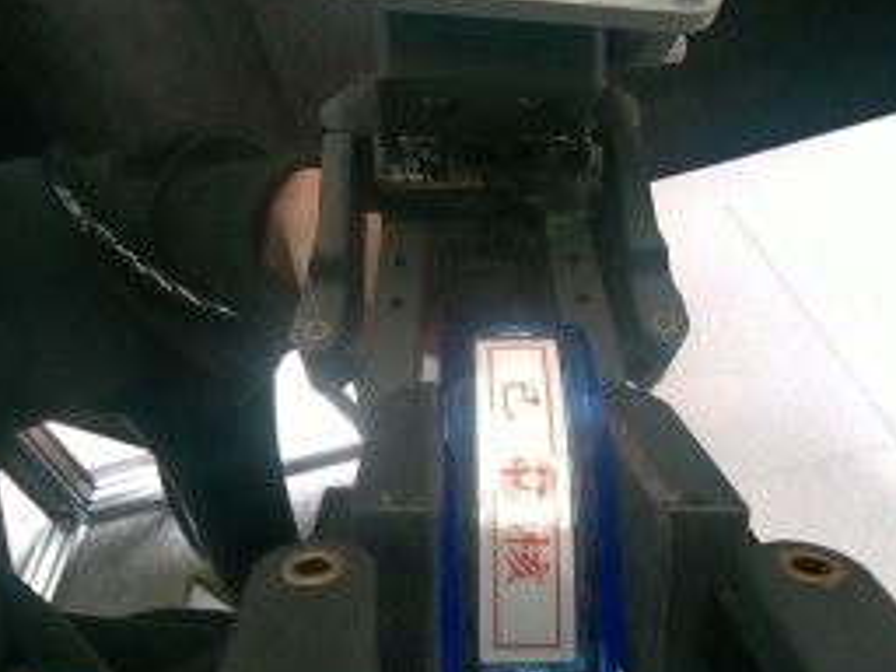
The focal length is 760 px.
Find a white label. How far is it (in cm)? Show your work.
Pixel: (526, 551)
Edges: (523, 340), (529, 662)
Size in pixels = sqrt((529 - 523)^2 + (662 - 340)^2) = 322 px
Physical size ≈ 3.9 cm
Depth = focal length * physical size / size in pixels = 760 * 3.9 / 322 = 9.2 cm
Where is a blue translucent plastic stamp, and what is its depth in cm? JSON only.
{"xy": [526, 502], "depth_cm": 8.8}
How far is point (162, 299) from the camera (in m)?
0.303
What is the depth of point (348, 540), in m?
0.078
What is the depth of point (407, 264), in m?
0.164
